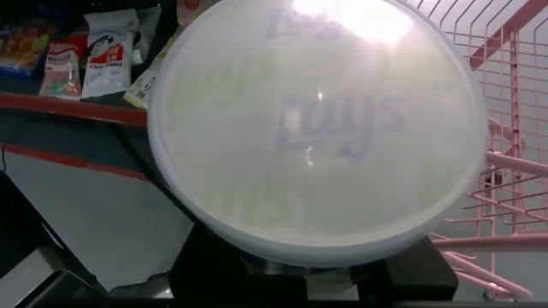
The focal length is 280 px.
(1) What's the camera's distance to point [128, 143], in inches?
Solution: 43.1 inches
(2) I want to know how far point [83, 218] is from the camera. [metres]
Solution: 1.136 metres
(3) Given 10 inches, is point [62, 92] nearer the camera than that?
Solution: No
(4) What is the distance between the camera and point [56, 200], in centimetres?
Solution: 119.3 centimetres
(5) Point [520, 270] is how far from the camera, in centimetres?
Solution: 88.6 centimetres
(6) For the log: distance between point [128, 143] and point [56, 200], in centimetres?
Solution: 44.4 centimetres
